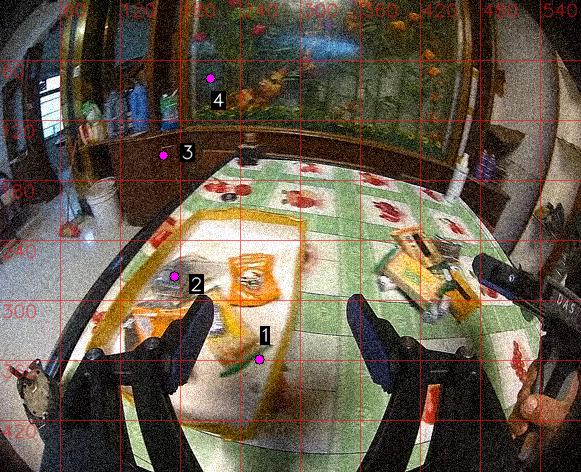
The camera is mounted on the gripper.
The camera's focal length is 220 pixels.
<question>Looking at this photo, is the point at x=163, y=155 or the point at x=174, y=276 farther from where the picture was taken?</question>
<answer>point at x=163, y=155</answer>
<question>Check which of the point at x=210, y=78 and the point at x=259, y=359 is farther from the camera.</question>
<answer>point at x=210, y=78</answer>
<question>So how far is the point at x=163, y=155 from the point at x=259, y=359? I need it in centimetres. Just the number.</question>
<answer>145.9</answer>
